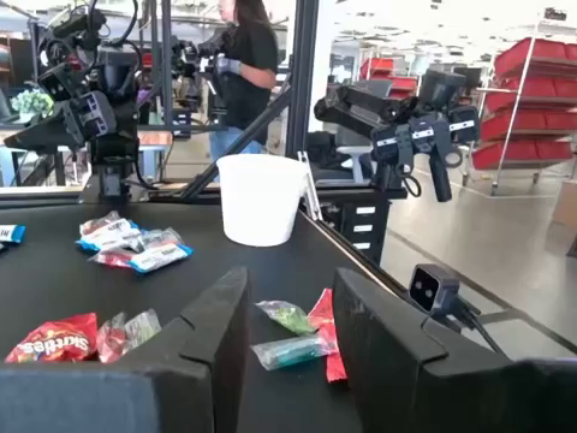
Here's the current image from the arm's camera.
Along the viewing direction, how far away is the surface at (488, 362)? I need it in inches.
2.4 inches
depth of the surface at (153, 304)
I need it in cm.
43.0 centimeters
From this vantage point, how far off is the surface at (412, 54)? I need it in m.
4.752 meters
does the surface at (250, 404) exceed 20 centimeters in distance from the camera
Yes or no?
yes
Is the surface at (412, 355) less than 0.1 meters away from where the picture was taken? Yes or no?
yes
